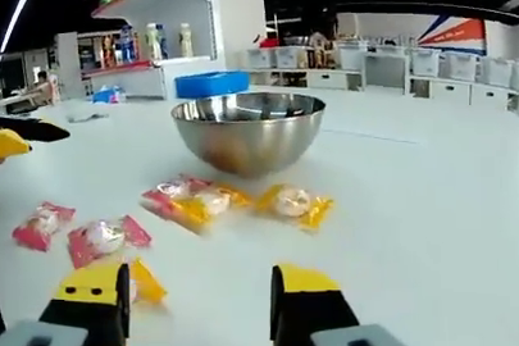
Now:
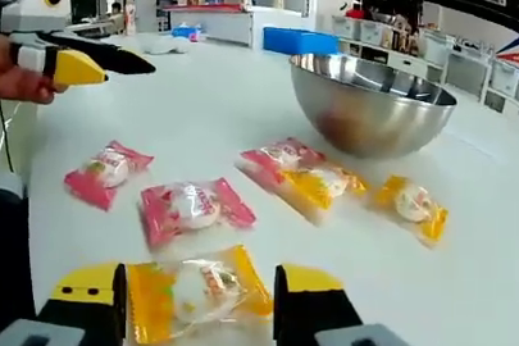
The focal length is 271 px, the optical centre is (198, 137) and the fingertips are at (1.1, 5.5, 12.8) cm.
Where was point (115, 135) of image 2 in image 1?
[46, 195]
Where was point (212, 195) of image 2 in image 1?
[116, 227]
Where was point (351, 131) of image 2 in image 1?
[230, 157]
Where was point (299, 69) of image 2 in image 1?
[178, 120]
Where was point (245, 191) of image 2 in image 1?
[144, 221]
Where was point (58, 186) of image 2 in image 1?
[9, 240]
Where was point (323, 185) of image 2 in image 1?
[205, 205]
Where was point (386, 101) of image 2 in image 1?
[254, 127]
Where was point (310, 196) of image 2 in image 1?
[195, 215]
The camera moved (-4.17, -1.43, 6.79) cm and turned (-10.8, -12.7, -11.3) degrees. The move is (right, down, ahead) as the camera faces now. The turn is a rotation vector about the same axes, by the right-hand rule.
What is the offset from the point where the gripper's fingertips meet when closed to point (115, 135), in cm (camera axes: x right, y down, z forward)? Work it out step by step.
Match in image 1: (46, 195)
Lens distortion: too large to triangulate
Estimated depth ~ 30.3 cm
Right of the camera ~ -9.6 cm
Down from the camera ~ -0.2 cm
Offset = (right, down, depth) - fingertips = (-9.6, -0.2, 30.3) - (1.1, 5.5, 12.8) = (-10.7, -5.7, 17.5) cm
Between the fingers? no
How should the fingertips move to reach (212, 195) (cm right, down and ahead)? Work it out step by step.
Match in image 1: (116, 227)
Lens distortion: too large to triangulate
Estimated depth ~ 18.3 cm
Right of the camera = (x - centre x) * depth / focal length = (212 - 198) * 18.3 / 271 = 0.9 cm
Down from the camera = (y - centre y) * depth / focal length = (195 - 137) * 18.3 / 271 = 3.9 cm
Offset = (right, down, depth) - fingertips = (0.9, 3.9, 18.3) - (1.1, 5.5, 12.8) = (-0.2, -1.6, 5.5) cm
Between the fingers? no
